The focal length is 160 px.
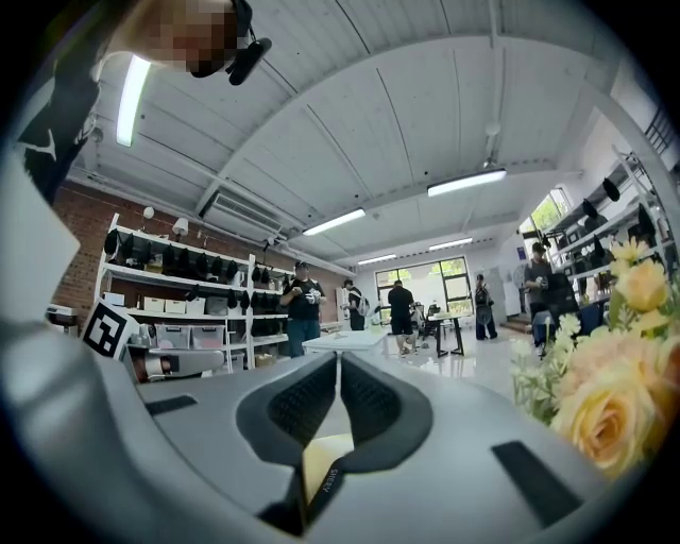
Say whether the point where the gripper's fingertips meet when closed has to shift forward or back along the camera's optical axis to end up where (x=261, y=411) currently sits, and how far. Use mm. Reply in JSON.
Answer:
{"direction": "back", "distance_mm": 50}

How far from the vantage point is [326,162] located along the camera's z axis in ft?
6.291

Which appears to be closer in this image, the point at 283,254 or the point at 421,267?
the point at 283,254

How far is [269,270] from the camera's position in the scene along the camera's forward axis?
107.61 inches

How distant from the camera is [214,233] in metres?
2.467

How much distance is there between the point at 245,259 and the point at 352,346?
9.392 ft

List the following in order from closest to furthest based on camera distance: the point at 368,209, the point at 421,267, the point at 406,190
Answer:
the point at 406,190 < the point at 368,209 < the point at 421,267

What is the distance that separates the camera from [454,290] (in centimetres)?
481.5

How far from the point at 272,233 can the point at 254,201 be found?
2.354 feet

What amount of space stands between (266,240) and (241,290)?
4.743ft

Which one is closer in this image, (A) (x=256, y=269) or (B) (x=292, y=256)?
(A) (x=256, y=269)

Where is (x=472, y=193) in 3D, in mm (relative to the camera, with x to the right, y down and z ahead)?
(2516, -1551, 2431)

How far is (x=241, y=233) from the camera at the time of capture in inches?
112.80

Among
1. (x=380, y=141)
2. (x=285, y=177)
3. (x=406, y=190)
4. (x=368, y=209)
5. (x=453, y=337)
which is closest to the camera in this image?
(x=380, y=141)

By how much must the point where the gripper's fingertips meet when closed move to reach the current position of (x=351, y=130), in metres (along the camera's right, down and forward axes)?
(0.100, -1.701, 1.372)

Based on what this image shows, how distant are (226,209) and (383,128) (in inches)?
97.48

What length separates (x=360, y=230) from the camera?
3826 millimetres

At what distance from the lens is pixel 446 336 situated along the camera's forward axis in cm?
397.1

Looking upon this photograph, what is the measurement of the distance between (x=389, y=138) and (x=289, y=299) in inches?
94.87

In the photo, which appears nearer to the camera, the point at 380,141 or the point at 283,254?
the point at 380,141

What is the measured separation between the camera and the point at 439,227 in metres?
3.790

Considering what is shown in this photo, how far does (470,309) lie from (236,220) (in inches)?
270.94

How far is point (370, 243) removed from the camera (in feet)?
15.196

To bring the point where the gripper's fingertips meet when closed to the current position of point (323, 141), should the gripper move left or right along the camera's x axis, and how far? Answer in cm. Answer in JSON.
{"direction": "left", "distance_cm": 22.9}

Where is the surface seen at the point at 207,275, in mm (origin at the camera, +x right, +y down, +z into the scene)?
(-1950, 33, 1908)

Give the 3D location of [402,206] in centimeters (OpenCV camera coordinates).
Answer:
(117.5, -133.0, 294.6)

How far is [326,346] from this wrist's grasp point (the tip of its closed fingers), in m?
1.274
